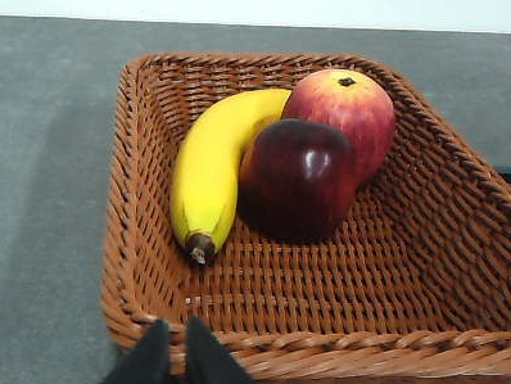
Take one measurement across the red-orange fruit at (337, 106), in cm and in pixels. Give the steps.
Real size ≈ 6.7 cm
Edges: (307, 77), (386, 152)
Size in the image = √((386 − 307)² + (152 − 77)²) = 109 px
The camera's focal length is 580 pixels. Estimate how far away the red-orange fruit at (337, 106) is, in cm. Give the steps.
Depth = focal length × real size / size in the image = 580 × 6.7 / 109 = 35.7 cm
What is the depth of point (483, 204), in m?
0.289
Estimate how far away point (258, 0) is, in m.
0.718
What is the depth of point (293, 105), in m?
0.361
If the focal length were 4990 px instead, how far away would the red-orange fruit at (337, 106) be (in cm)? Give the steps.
Depth = focal length × real size / size in the image = 4990 × 6.7 / 109 = 306.7 cm
